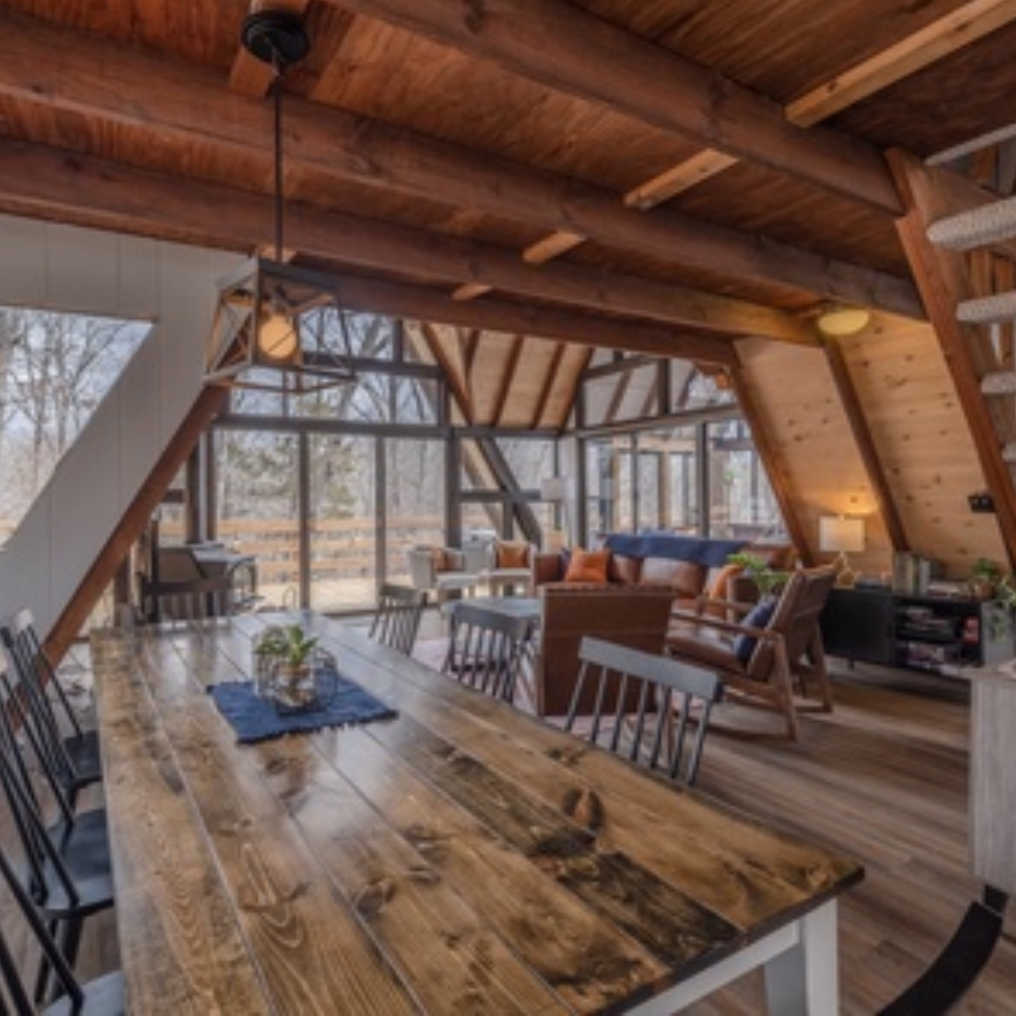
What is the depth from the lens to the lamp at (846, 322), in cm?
420.3
